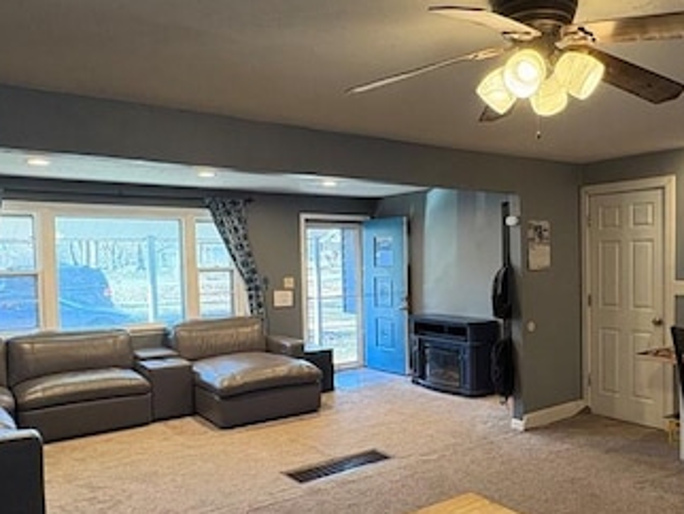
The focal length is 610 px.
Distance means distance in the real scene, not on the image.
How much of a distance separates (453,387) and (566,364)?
1451 millimetres

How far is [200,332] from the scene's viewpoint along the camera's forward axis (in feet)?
21.5

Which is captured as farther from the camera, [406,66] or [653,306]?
[653,306]

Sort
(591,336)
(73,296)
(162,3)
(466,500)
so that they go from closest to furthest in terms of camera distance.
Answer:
(466,500), (162,3), (591,336), (73,296)

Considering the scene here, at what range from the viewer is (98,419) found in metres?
5.57

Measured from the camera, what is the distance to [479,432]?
4994 mm

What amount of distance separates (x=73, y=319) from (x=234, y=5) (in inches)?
206

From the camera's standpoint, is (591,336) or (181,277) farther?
(181,277)

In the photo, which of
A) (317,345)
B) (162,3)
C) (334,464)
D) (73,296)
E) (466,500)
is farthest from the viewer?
(317,345)

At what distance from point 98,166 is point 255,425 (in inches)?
100

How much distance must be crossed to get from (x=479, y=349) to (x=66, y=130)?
4305mm

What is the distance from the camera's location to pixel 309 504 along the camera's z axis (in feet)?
12.2

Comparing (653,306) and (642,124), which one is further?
(653,306)

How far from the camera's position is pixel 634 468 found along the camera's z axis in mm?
3867

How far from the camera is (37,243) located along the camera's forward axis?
21.4 ft

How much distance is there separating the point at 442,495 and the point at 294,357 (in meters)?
2.89

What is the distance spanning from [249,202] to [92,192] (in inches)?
61.3

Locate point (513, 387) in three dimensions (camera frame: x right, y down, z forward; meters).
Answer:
(1.71, 1.30, 5.75)

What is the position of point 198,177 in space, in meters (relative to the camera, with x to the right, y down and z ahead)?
(-1.29, -0.74, 6.14)

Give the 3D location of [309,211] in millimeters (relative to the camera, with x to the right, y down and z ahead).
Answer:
(-344, -549, 7745)

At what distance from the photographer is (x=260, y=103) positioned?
3489mm

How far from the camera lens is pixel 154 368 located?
234 inches

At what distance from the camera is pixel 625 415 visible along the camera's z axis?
16.5 feet
